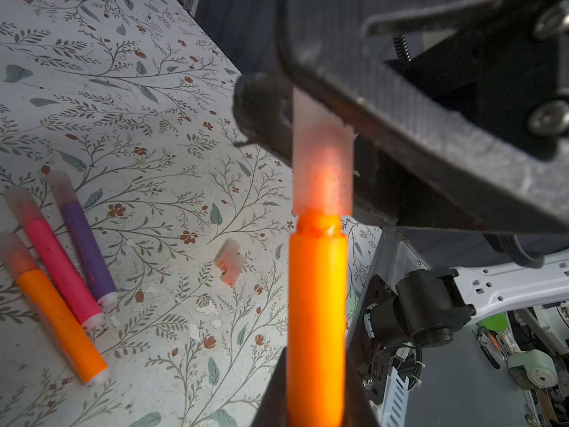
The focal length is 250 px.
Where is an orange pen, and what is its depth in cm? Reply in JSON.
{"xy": [323, 380], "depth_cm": 5.7}
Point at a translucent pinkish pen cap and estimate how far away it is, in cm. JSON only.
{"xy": [24, 207], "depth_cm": 21.0}
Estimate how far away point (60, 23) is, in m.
0.338
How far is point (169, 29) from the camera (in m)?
0.487
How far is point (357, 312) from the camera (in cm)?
41.1
